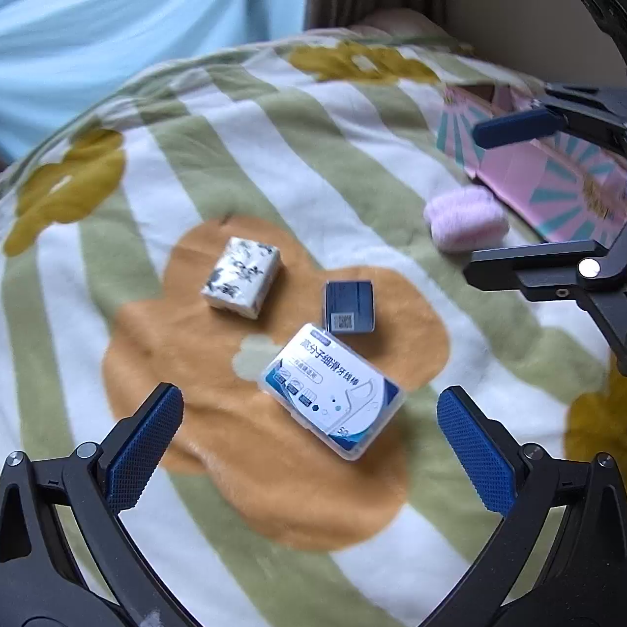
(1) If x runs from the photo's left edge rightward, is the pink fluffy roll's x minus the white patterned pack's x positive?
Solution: yes
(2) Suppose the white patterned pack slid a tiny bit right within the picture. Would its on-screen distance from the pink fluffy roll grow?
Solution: no
